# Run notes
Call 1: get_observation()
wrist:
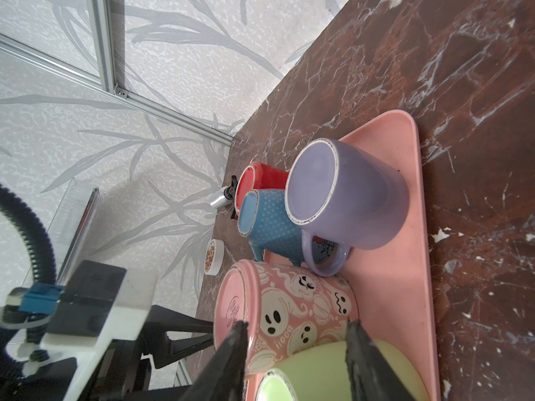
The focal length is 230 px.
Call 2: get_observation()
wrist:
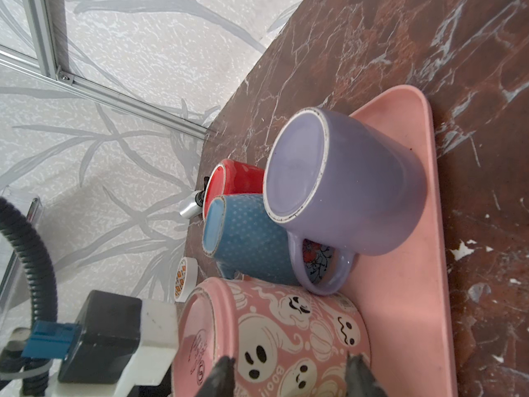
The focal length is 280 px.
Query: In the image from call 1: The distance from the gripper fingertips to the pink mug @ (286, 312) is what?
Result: About 91 mm.
